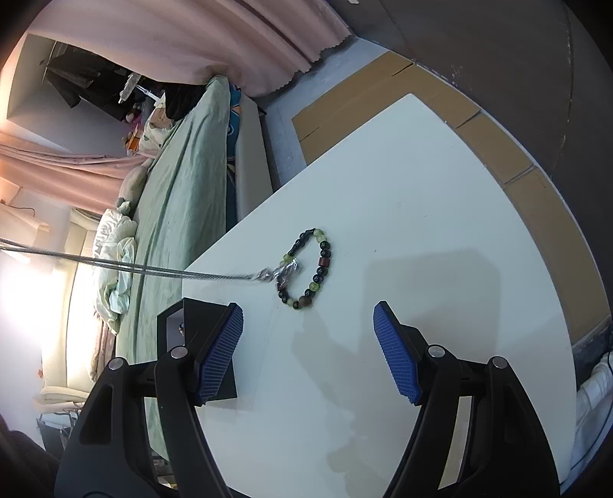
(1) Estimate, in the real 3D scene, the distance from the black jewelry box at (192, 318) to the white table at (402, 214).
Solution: approximately 0.23 meters
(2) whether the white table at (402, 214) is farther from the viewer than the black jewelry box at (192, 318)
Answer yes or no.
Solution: no
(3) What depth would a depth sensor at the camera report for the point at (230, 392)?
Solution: approximately 0.22 meters
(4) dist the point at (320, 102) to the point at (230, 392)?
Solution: approximately 1.25 meters
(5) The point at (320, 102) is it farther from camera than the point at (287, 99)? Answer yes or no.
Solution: no
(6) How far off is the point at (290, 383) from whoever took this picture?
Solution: approximately 0.18 meters
